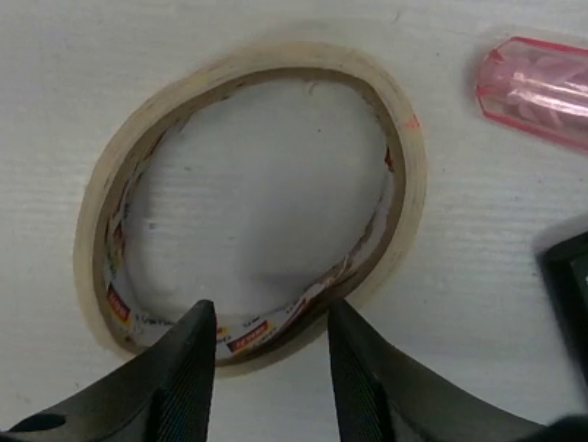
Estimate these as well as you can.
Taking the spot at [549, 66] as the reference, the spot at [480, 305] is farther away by 0.03 metres.
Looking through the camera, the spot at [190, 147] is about 0.16 metres away.
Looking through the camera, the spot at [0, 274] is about 0.17 metres away.
